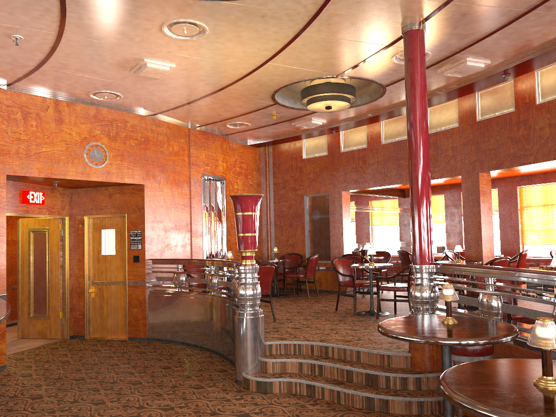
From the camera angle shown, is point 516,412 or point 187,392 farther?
point 187,392

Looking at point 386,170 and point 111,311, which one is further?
point 386,170

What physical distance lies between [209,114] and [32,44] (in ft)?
10.7

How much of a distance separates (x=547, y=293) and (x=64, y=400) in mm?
4397

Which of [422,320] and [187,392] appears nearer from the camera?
[422,320]

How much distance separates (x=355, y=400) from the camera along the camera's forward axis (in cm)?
435

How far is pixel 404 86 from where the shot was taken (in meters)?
6.68

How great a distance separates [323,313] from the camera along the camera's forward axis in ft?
23.8

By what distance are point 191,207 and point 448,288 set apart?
19.9ft

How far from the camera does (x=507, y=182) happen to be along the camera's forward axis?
9849 millimetres

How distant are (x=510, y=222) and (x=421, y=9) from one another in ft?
21.9

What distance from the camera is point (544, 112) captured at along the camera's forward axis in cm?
635

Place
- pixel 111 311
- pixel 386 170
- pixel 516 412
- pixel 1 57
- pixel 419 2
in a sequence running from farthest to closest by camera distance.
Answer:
pixel 386 170 > pixel 111 311 > pixel 1 57 > pixel 419 2 > pixel 516 412

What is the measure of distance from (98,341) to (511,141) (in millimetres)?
6863

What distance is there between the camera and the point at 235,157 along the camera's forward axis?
9.89m

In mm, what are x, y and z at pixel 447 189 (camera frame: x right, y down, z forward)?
(3854, -590, 10935)

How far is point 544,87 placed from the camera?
638cm

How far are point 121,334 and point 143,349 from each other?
0.99 metres

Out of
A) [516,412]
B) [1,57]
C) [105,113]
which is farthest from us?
[105,113]

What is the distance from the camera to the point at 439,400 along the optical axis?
13.6 ft

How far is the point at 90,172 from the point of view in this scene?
22.9ft

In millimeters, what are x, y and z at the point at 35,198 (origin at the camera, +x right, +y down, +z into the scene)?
(-3589, -239, 7111)

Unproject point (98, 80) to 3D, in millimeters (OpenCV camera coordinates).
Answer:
(-2281, -1712, 6100)
